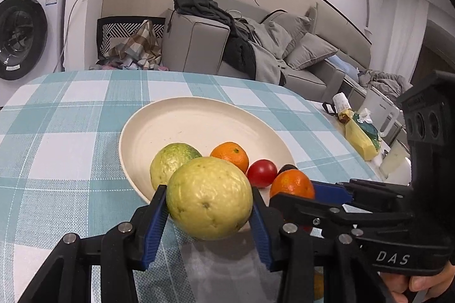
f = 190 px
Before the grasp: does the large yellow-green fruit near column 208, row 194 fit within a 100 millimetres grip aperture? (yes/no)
Yes
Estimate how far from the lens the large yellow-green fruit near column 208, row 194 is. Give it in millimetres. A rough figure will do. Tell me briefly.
90 millimetres.
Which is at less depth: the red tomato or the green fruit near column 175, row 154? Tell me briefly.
Closer: the green fruit
